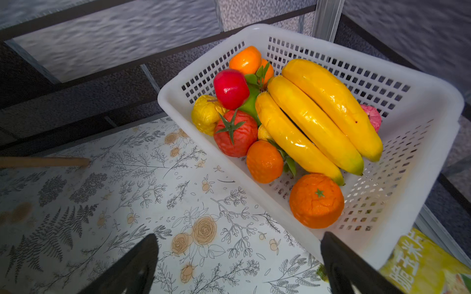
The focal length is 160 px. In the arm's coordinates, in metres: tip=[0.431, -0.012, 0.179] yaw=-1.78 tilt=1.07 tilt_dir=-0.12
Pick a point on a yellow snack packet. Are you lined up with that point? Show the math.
Yellow snack packet: at (427, 267)
Where the gripper would land if it went straight down: (257, 258)
Offset right in the image ≈ 0.169 m
Offset up in the image ≈ -0.010 m
Image right, in the arm's axes = (cos(yaw), sin(yaw)) = (cos(-1.78), sin(-1.78)) = (-0.208, -0.978)
Image up, in the arm's axes = (-sin(yaw), cos(yaw)) = (0.978, -0.208)
Move = offset right × image right + offset up × image up = 0.169 × (-0.208, -0.978) + (-0.010) × (0.978, -0.208) = (-0.045, -0.163) m
Goal = tip + move = (0.431, -0.012) + (-0.045, -0.163) = (0.386, -0.175) m
Length of the move = √((-0.045)² + (-0.163)²) = 0.169 m
Lined up (within 0.02 m)? 0.169 ≥ 0.02, so no
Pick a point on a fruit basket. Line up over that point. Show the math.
Fruit basket: at (331, 48)
Where the gripper would land if it went straight down: (257, 258)
Offset right in the image ≈ 0.145 m
Offset up in the image ≈ 0.271 m
Image right, in the arm's axes = (cos(yaw), sin(yaw)) = (cos(-1.78), sin(-1.78)) = (-0.208, -0.978)
Image up, in the arm's axes = (-sin(yaw), cos(yaw)) = (0.978, -0.208)
Move = offset right × image right + offset up × image up = 0.145 × (-0.208, -0.978) + 0.271 × (0.978, -0.208) = (0.235, -0.198) m
Goal = tip + move = (0.431, -0.012) + (0.235, -0.198) = (0.666, -0.210) m
Length of the move = √(0.235² + (-0.198)²) = 0.307 m
Lined up before moving (within 0.02 m)? 0.307 ≥ 0.02, so no
